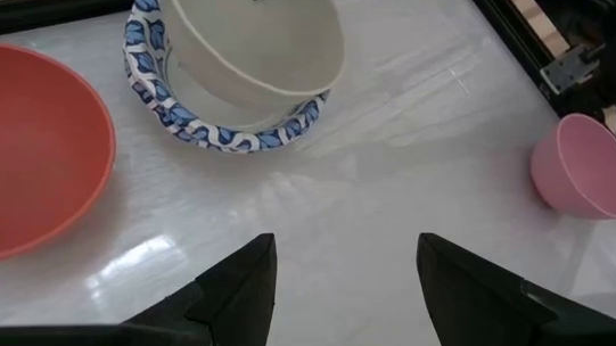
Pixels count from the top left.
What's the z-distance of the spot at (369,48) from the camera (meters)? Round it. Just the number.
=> 0.51
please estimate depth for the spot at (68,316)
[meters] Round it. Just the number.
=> 0.26
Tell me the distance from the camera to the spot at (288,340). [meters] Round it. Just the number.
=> 0.31
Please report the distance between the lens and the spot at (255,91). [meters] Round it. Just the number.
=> 0.26
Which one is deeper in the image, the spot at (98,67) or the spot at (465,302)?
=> spot at (98,67)
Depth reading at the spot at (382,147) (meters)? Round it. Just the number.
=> 0.44
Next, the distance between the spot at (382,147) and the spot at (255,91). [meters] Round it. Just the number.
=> 0.22
